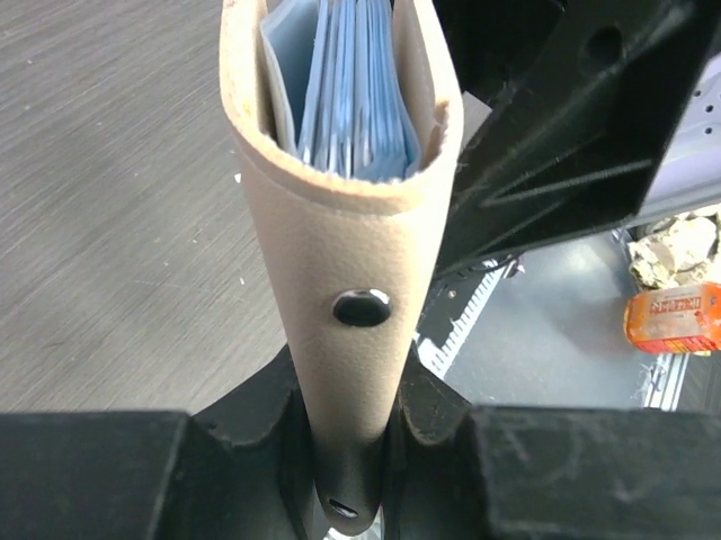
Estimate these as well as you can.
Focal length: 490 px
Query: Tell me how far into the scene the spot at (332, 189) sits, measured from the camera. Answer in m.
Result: 0.045 m or so.
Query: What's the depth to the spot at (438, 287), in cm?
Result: Around 61.0 cm.
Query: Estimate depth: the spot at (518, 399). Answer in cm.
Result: Depth: 65.5 cm.
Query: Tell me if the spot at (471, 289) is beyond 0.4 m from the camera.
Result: Yep
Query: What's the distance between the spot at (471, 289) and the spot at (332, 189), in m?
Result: Around 0.618 m, point to point.
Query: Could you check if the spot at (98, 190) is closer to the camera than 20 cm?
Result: Nope
